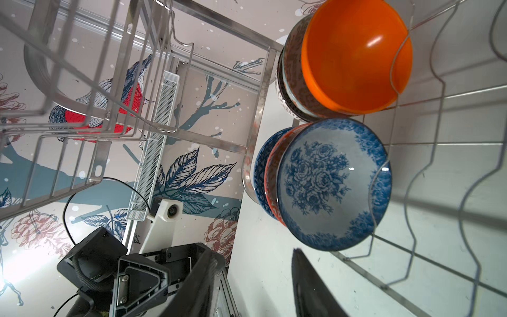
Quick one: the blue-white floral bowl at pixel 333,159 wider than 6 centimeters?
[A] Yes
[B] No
[A] Yes

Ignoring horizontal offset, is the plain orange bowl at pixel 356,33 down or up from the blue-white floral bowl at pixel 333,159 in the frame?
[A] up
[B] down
[A] up

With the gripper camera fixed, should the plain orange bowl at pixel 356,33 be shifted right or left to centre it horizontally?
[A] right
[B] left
[B] left

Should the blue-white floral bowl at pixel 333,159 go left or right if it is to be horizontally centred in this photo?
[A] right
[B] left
[B] left

